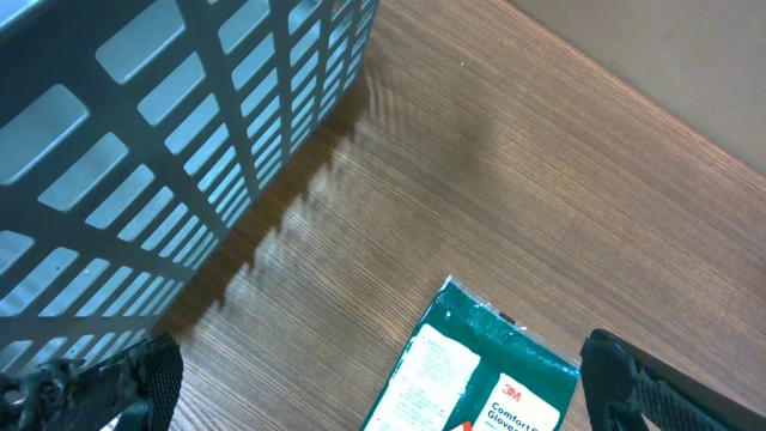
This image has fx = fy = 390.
<question>Of the two sideways gaps around the grey basket at (x=169, y=95), is the gap to the left border the smaller one?</question>
<answer>yes</answer>
<question>Laying a cloth over one half of the frame, right or left, which half leaves the part of the grey basket at (x=169, y=95) uncovered?</question>
<answer>right</answer>
